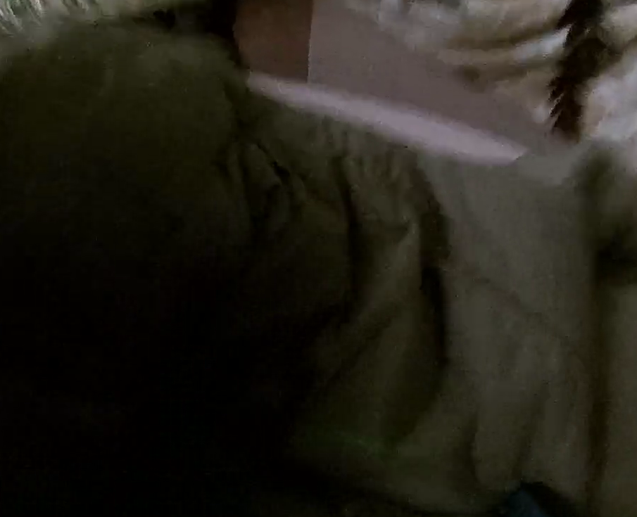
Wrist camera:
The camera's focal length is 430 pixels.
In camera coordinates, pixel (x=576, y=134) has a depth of 318 mm.
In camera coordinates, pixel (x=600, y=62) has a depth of 277 mm.
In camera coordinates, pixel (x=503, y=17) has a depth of 276 mm.
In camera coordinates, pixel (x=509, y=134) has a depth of 351 mm.
